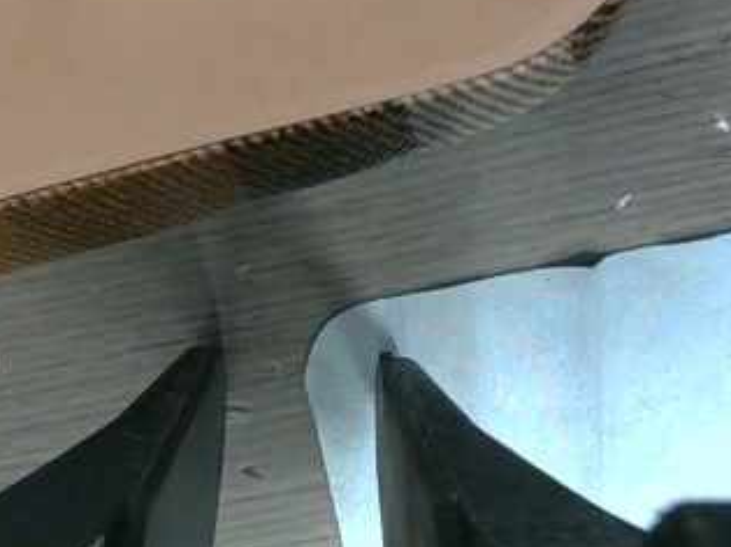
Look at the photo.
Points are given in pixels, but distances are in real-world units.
[INFO] direct distance pixel (x=96, y=214)–pixel (x=453, y=68): 1.4 inches
[INFO] more remote of pixel (x=337, y=316) and pixel (x=453, y=68): pixel (x=337, y=316)
[INFO] farther from viewpoint pixel (x=96, y=214) vs pixel (x=537, y=367): pixel (x=537, y=367)
